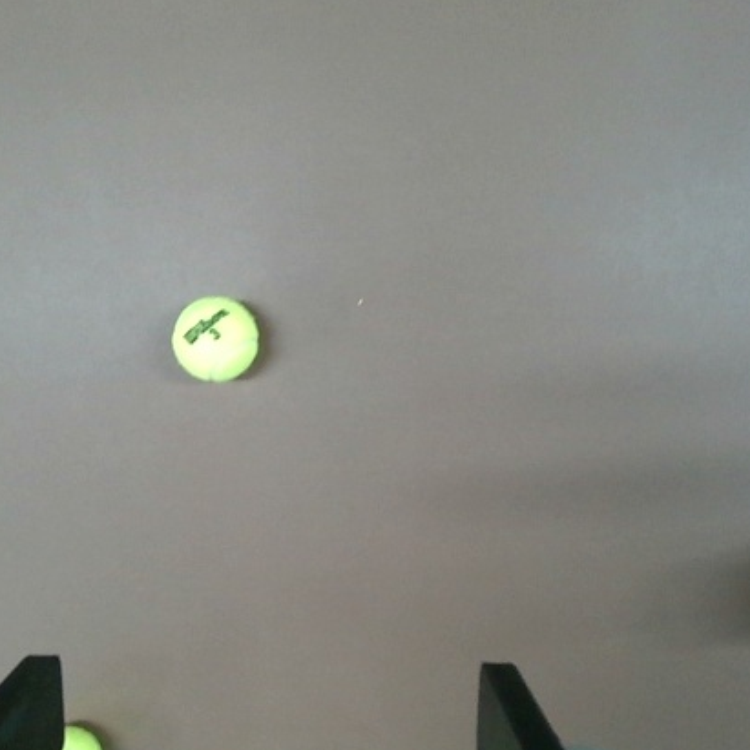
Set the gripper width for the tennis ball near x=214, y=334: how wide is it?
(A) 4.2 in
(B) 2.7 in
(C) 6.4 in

B

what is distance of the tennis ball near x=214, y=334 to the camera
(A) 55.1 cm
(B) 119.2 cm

A

